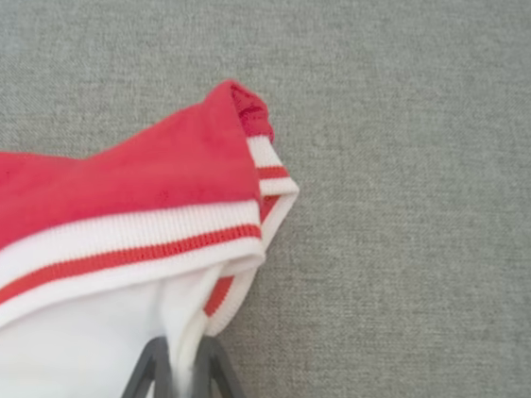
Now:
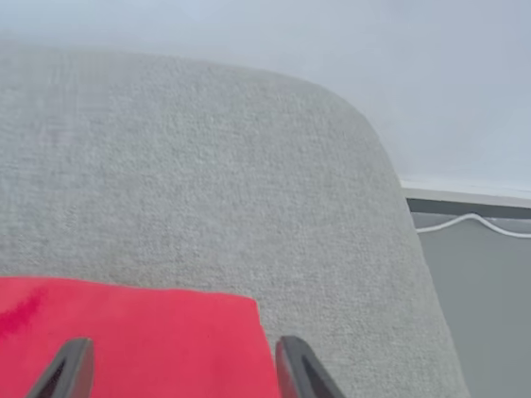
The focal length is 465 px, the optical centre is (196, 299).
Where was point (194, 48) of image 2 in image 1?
out of view
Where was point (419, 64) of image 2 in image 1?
out of view
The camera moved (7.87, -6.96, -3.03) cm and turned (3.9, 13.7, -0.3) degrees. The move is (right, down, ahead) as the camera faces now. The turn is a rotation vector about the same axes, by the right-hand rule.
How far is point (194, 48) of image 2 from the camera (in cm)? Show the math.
Same point in image 1: out of view, so can't triangulate
Depth ≈ 44.4 cm
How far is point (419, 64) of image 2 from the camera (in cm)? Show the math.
Same point in image 1: out of view, so can't triangulate
Depth ≈ 47.8 cm
